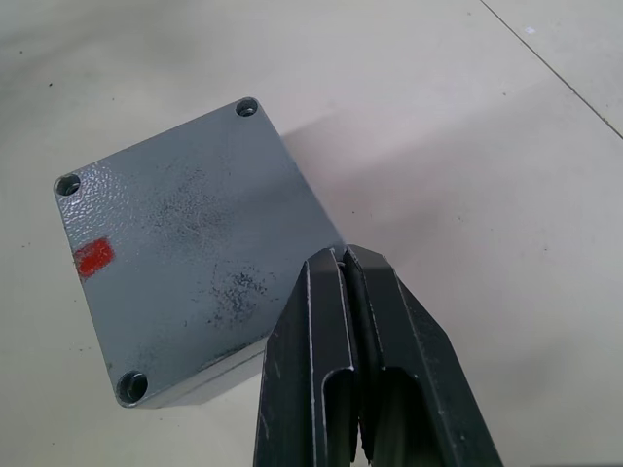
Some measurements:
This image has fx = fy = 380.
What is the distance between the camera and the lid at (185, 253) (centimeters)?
approximately 10.6 cm
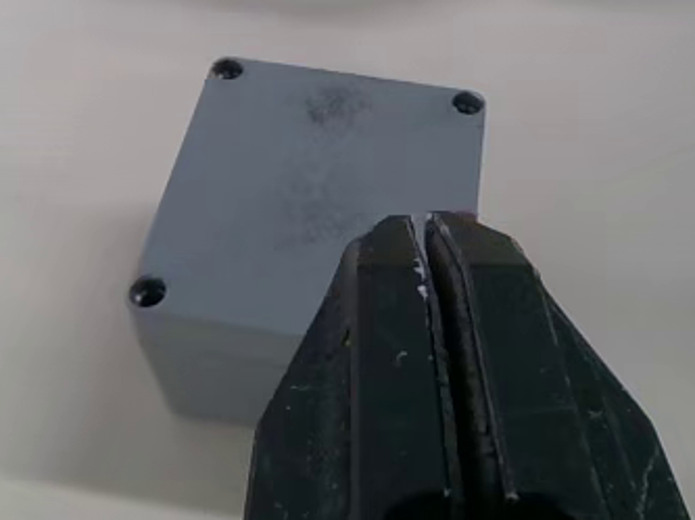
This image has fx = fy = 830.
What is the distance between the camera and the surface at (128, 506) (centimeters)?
approximately 20.5 cm
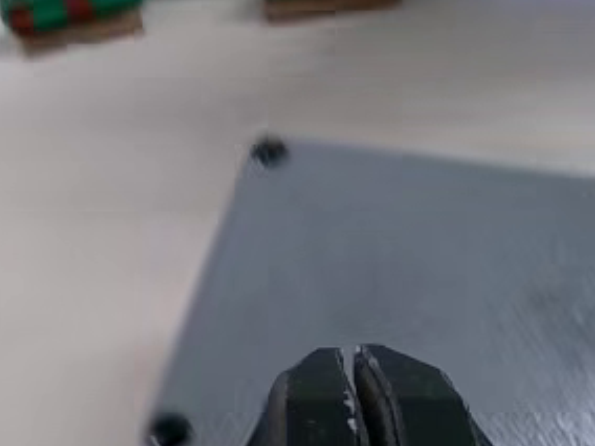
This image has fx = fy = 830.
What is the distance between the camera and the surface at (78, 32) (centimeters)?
approximately 26.9 cm
